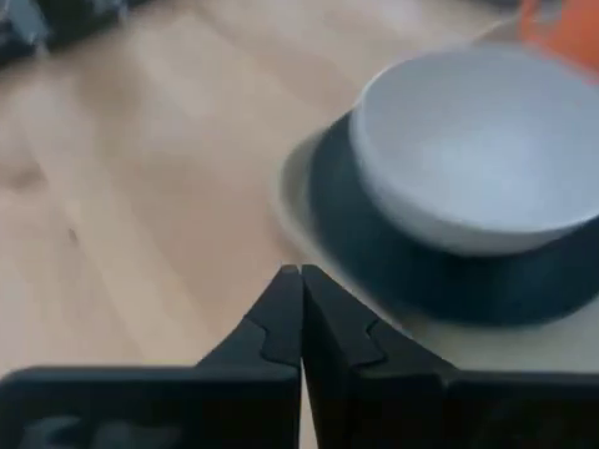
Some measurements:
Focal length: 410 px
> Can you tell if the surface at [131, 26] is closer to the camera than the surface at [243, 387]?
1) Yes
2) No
2
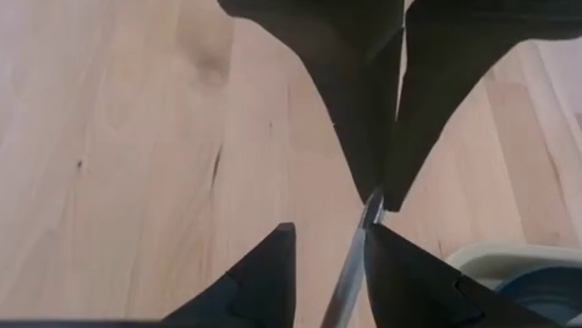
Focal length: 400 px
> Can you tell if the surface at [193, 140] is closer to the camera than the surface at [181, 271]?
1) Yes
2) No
2
